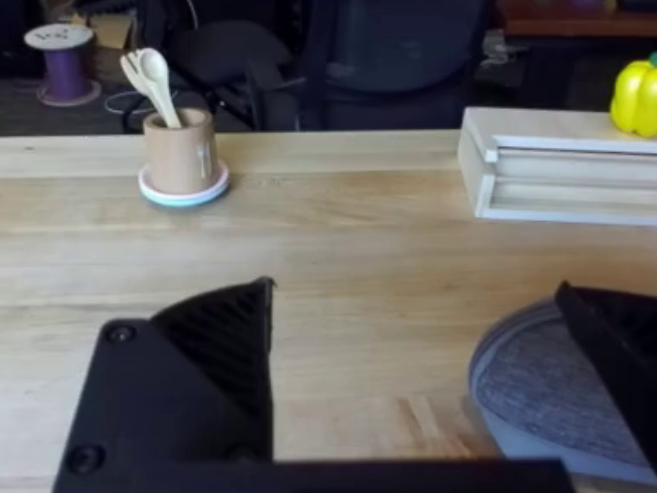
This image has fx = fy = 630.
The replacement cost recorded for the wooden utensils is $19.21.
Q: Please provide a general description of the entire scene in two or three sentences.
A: The photograph shows a pale wooden table with a brown cup holding light-coloured utensils, a pale wooden box-like object with a yellow pepper on top, and a rounded grey object at the lower right. Black gripper parts occupy the foreground. Dark office chairs and a spool of purple material are visible in the background.
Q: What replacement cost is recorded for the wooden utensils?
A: $19.21
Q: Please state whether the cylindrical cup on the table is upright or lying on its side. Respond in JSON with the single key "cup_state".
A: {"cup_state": "upright"}
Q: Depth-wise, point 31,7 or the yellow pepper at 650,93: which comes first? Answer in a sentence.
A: It's the yellow pepper at 650,93.
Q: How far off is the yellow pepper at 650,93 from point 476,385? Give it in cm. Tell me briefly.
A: About 32.9 cm apart.
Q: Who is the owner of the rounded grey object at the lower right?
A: The owner of that object cannot be determined from the photograph.
